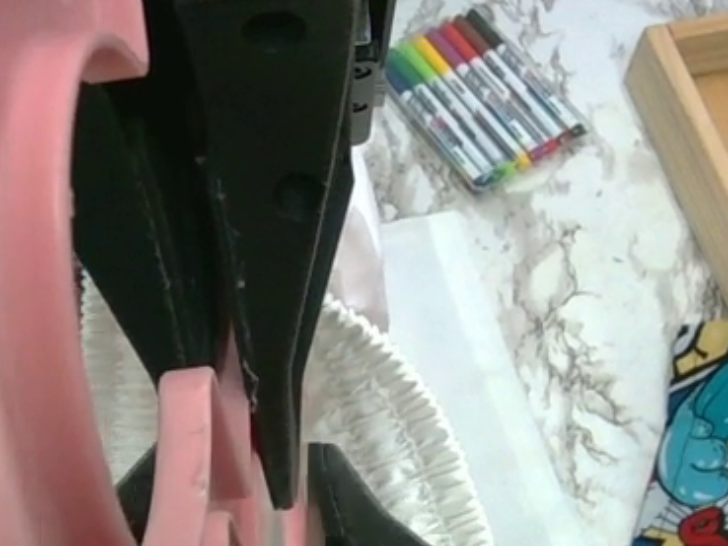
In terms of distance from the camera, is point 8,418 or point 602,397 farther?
point 602,397

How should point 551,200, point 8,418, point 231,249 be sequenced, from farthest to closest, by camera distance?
point 551,200 → point 231,249 → point 8,418

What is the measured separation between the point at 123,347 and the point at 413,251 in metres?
0.404

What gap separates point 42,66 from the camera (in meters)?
0.057

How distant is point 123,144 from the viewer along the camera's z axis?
0.403ft

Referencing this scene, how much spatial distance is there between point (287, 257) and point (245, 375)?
0.094 ft

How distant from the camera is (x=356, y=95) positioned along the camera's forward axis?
0.168 metres

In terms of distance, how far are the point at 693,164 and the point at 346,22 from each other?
553 millimetres

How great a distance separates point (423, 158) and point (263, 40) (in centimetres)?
54.7

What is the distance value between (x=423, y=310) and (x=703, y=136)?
21.6 centimetres

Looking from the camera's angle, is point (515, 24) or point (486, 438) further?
point (515, 24)

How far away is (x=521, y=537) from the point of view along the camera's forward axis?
19.91 inches

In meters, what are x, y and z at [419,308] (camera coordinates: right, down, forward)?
(0.035, 0.025, 0.583)

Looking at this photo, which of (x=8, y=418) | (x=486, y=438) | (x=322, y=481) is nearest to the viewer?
(x=8, y=418)

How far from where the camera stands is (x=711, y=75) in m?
0.681

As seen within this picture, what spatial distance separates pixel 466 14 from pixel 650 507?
40.1 centimetres

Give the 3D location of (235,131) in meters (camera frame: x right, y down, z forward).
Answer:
(-0.018, -0.020, 0.120)

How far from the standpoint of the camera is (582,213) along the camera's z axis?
0.626 m

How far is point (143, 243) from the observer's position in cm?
13.7

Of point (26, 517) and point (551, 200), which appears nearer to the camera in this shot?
point (26, 517)

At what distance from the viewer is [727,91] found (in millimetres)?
675

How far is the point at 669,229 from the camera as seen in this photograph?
621 mm

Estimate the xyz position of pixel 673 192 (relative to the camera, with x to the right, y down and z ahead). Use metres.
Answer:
(0.217, -0.056, 0.636)
